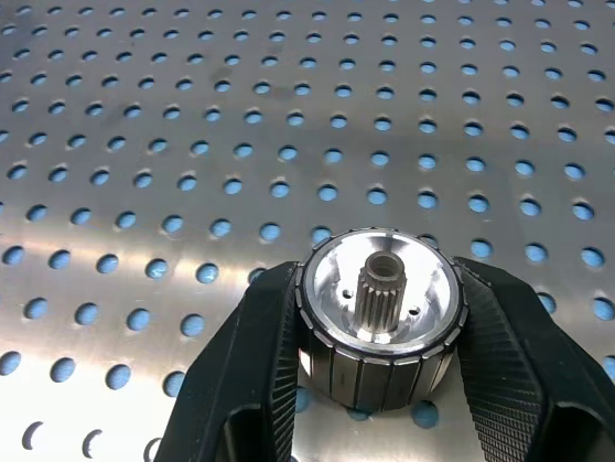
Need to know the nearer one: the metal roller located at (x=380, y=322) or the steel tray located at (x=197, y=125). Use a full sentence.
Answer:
Of the steel tray located at (x=197, y=125) and the metal roller located at (x=380, y=322), the one nearer the lens is the metal roller.
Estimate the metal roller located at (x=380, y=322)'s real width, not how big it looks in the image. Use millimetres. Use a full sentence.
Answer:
The width across the metal roller located at (x=380, y=322) works out to 33 mm.
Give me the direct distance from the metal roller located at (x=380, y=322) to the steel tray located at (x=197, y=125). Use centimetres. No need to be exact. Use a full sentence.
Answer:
Going straight from the metal roller located at (x=380, y=322) to the steel tray located at (x=197, y=125) covers 13 cm.
